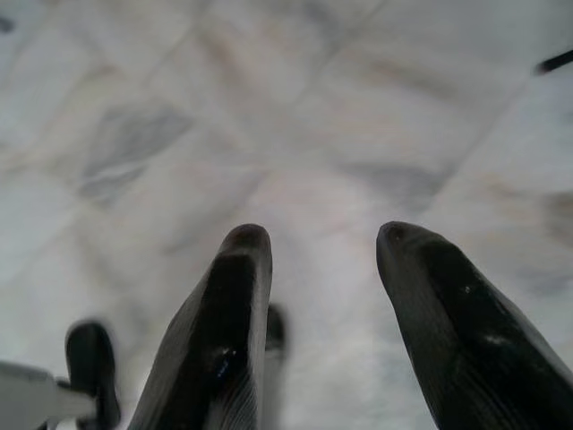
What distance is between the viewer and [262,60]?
2.510 ft

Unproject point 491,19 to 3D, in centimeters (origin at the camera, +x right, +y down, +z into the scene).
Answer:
(44.4, -42.1, 77.7)

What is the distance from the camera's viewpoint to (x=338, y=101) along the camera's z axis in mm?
744

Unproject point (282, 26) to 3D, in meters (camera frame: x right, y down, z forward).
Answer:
(-0.010, -0.404, 0.775)

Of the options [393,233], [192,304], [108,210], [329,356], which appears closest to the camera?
[192,304]

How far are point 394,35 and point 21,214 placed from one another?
86.4 centimetres

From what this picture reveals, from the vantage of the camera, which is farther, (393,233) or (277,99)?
(277,99)

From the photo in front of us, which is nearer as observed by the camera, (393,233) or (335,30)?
(393,233)

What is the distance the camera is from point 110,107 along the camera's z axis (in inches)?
30.09

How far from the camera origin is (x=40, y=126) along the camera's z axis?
0.766m

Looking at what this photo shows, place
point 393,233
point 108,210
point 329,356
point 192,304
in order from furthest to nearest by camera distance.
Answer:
point 108,210, point 329,356, point 393,233, point 192,304

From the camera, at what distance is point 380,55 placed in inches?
29.99

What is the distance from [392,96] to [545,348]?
2.486 ft

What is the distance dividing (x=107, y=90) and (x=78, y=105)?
0.071m

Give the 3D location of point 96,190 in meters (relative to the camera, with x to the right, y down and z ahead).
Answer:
(-0.386, -0.047, 0.727)

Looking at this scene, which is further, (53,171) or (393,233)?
(53,171)

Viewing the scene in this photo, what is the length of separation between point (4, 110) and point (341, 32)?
0.746 m

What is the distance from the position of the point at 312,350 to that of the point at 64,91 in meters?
0.742

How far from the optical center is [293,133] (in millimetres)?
731

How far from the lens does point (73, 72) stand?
0.783 m

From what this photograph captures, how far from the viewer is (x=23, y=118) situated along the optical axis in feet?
2.530

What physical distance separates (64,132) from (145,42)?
26.1 cm

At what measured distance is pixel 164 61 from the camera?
2.552 feet
